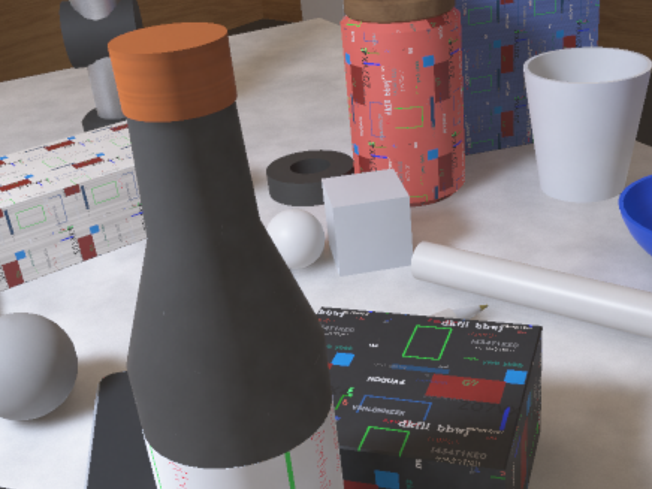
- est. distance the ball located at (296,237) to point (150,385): 338 mm
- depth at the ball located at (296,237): 593 mm
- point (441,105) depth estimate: 654 mm
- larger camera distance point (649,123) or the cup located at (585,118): point (649,123)
